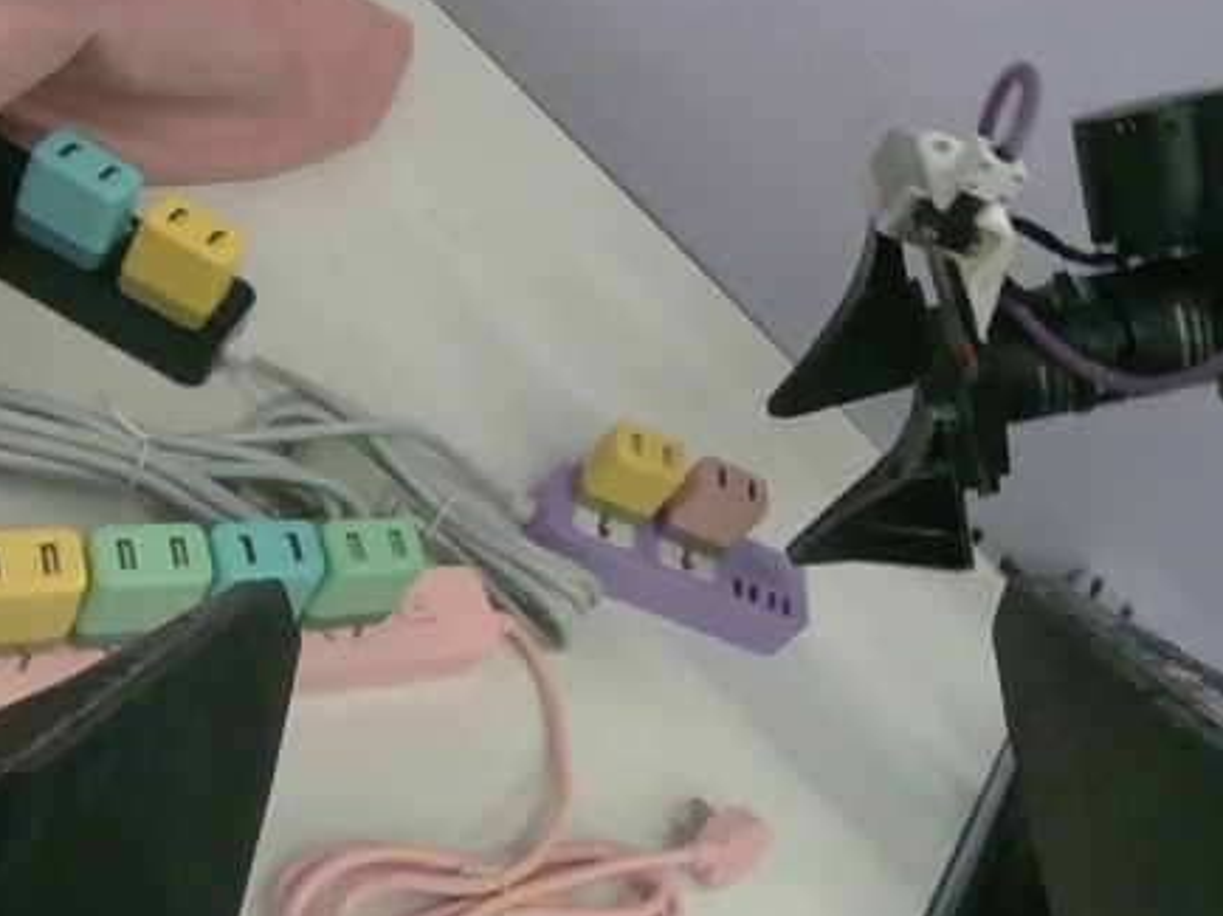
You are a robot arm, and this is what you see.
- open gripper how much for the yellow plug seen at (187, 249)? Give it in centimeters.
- 4.3 centimeters wide.
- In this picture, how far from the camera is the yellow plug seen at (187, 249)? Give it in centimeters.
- Around 50.7 centimeters.
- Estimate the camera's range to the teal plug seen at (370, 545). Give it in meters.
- Roughly 0.471 meters.
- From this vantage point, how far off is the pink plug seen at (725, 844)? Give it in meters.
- 0.534 meters.
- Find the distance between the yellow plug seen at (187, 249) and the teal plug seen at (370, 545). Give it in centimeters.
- Estimated: 15.2 centimeters.
